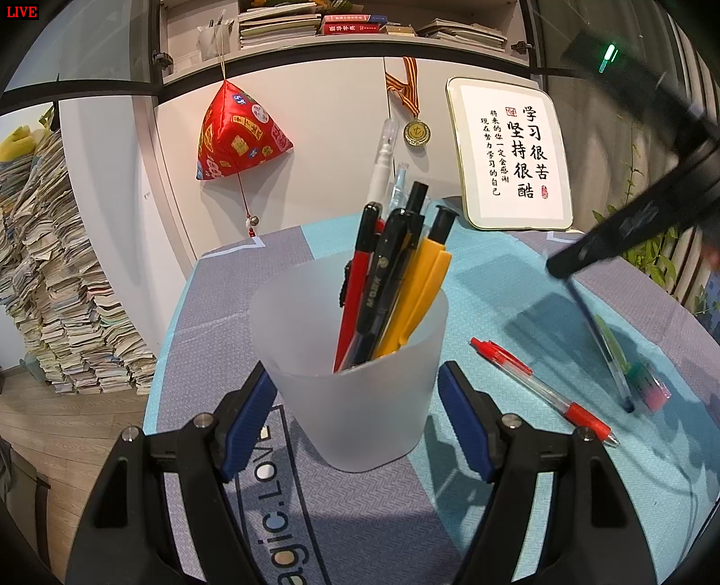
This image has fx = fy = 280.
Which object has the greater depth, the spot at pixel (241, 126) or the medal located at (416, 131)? The medal located at (416, 131) sits farther back.
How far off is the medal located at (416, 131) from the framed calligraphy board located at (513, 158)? Around 0.307 m, point to point.
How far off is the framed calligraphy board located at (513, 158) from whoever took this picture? 0.319 m from the camera.
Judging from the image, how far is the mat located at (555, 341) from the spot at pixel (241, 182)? About 0.613 m.
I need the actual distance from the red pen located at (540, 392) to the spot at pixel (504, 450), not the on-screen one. approx 0.119 m
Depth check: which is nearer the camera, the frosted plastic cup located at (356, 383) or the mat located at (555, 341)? That would be the frosted plastic cup.
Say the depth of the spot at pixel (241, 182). Roughly 0.528 m.
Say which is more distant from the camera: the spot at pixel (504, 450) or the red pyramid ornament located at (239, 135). The red pyramid ornament located at (239, 135) is farther.
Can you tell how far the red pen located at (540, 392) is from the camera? That's 0.149 m.
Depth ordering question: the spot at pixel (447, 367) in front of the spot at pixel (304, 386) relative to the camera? no
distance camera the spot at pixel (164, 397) Somewhere near 0.168 m.
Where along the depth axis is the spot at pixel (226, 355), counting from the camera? 0.205 m from the camera.
